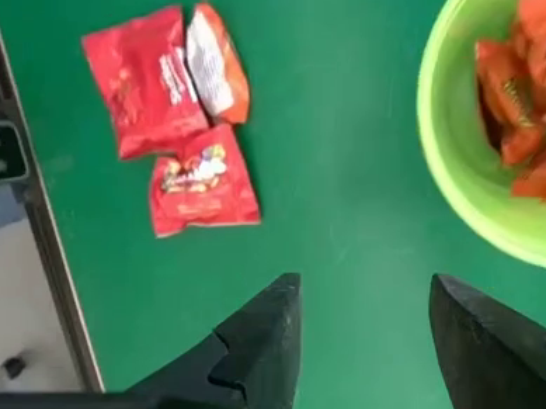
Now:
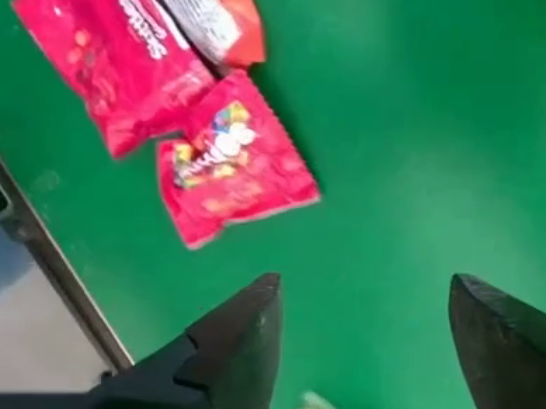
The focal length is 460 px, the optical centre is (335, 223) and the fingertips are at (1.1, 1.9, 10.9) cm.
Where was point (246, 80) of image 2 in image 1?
[229, 132]
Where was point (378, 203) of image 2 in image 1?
[299, 234]
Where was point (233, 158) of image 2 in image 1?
[207, 180]
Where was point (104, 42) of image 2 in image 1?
[139, 82]
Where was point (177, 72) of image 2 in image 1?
[185, 115]
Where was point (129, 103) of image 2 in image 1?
[145, 125]
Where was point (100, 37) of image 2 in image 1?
[137, 78]
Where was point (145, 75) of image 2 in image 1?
[162, 111]
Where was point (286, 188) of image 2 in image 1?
[238, 209]
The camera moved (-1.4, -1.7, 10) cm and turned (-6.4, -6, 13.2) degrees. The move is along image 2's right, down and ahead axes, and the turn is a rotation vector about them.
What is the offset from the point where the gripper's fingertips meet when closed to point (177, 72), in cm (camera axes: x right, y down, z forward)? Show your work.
Same point in image 1: (185, 115)
Lens distortion: small
Corrected for the turn = (185, 115) rotated by (6.4, 6, -13.2) degrees = (207, 96)
Parallax in x = 207 − 177 = 30 px
Pixels from centre = 207 − 335 = -128 px
Depth = (focal length × move right − pixels from centre × move ahead) / parallax = (460 × (-1.4) − (-128) × 10) / 30 = (-644 − (-1280)) / 30 = 636 / 30 = 21.2 cm
Right of the camera = (x − centre x) × depth / focal length = (177 − 335) × 21.2 / 460 = -7.3 cm
Down from the camera = (y − centre y) × depth / focal length = (72 − 223) × 21.2 / 460 = -7.0 cm
Offset = (right, down, depth) − fingertips = (-7.3, -7.0, 21.2) − (1.1, 1.9, 10.9) = (-8.4, -8.9, 10.3) cm
Is that point where the fingertips would close? no
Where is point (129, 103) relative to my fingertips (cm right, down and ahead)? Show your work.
Same point in image 1: (145, 125)
Lens distortion: small
Corrected for the turn = (145, 125) rotated by (6.4, 6, -13.2) degrees = (172, 116)
Parallax in x = 172 − 129 = 43 px
Pixels from centre = 172 − 335 = -163 px
Depth = (focal length × move right − pixels from centre × move ahead) / parallax = (460 × (-1.4) − (-163) × 10) / 43 = (-644 − (-1630)) / 43 = 986 / 43 = 22.9 cm
Right of the camera = (x − centre x) × depth / focal length = (129 − 335) × 22.9 / 460 = -10.3 cm
Down from the camera = (y − centre y) × depth / focal length = (103 − 223) × 22.9 / 460 = -6.0 cm
Offset = (right, down, depth) − fingertips = (-10.3, -6.0, 22.9) − (1.1, 1.9, 10.9) = (-11.4, -7.9, 12.0) cm
Is that point where the fingertips would close? no
